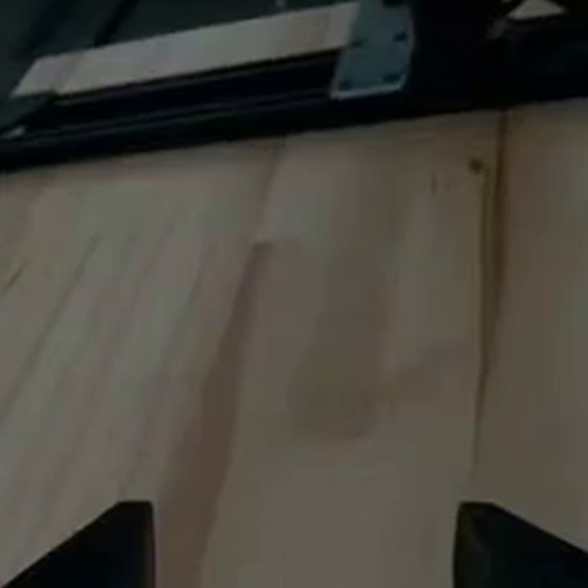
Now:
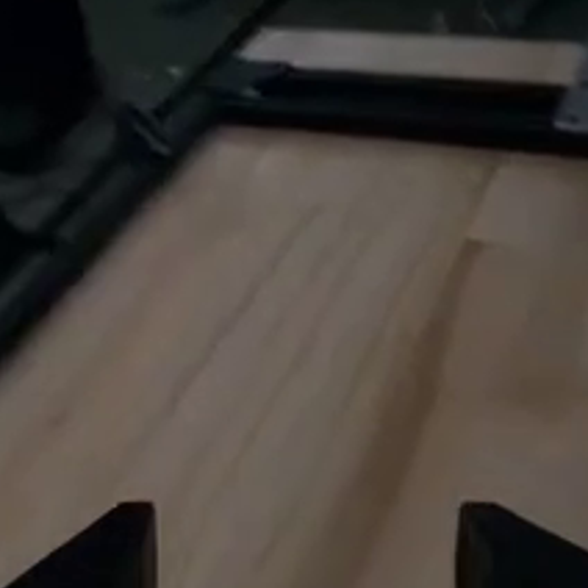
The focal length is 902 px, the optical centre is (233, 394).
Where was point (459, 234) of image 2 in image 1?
[246, 239]
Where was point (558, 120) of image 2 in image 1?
[333, 89]
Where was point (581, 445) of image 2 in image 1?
[395, 454]
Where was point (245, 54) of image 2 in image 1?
[16, 91]
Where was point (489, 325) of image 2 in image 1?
[286, 335]
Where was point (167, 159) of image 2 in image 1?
out of view
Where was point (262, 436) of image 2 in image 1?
[48, 526]
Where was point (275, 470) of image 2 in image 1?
hidden
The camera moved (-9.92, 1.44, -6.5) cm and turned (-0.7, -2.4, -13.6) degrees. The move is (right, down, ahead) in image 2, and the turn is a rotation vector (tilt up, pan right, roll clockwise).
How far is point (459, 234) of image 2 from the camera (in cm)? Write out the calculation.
Match in image 1: (246, 239)
Lens distortion: small
Corrected for the turn = (246, 239) rotated by (0.7, 2.4, 13.6) degrees = (321, 239)
Disparity in x = 321 − 459 = -138 px
Pixels from centre = 321 − 233 = 88 px
Depth = (focal length × move right − pixels from centre × move ahead) / disparity = (902 × (-9.92) − 88 × (-6.5)) / (-138) = (-8947.84 − (-572)) / (-138) = -8375.84 / (-138) = 60.7 cm
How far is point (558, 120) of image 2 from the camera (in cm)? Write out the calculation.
Match in image 1: (333, 89)
Lens distortion: small
Corrected for the turn = (333, 89) rotated by (0.7, 2.4, 13.6) degrees = (443, 112)
Disparity in x = 443 − 558 = -115 px
Pixels from centre = 443 − 233 = 210 px
Depth = (focal length × move right − pixels from centre × move ahead) / disparity = (902 × (-9.92) − 210 × (-6.5)) / (-115) = (-8947.84 − (-1365)) / (-115) = -7582.84 / (-115) = 65.9 cm
